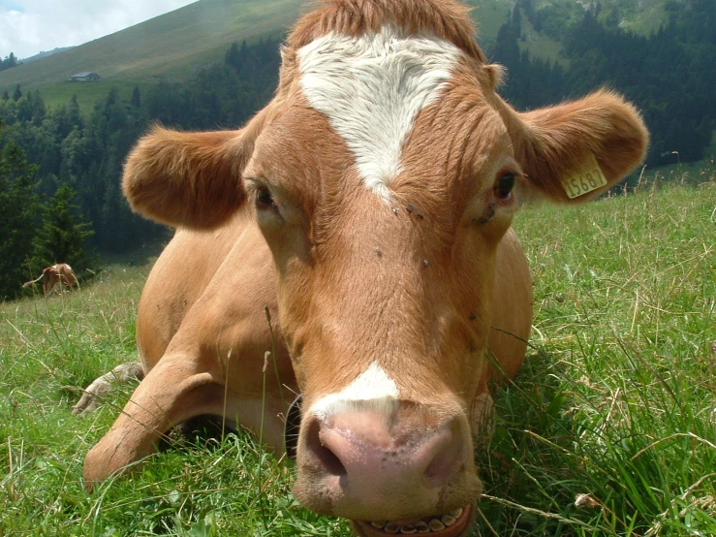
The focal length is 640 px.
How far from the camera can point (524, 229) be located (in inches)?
353

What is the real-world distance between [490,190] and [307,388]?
3.34ft

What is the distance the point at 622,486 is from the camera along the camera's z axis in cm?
216

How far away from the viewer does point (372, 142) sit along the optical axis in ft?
7.64

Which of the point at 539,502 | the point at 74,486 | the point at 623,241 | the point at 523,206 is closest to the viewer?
the point at 539,502

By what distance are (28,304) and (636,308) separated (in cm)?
1486

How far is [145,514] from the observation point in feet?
8.87

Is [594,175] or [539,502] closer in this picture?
[539,502]

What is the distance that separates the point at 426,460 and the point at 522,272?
3.31 metres

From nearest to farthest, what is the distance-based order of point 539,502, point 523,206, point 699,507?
1. point 699,507
2. point 539,502
3. point 523,206

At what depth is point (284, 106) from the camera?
8.93 feet

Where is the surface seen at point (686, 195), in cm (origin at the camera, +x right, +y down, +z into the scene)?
(454, -101, 884)

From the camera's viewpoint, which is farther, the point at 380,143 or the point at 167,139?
the point at 167,139

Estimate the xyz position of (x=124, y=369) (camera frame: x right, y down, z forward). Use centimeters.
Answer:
(-199, 86, 545)

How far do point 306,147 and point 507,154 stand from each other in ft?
2.63

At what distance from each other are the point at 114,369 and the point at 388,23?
156 inches

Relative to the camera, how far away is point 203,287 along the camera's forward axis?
477cm

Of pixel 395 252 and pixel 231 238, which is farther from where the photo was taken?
pixel 231 238

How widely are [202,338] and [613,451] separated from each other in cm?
232

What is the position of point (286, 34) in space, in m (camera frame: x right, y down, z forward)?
(-0.39, -1.27, 3.47)

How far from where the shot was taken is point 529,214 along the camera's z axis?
1030 cm

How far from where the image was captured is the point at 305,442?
6.01ft

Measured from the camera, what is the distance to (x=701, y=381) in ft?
8.91
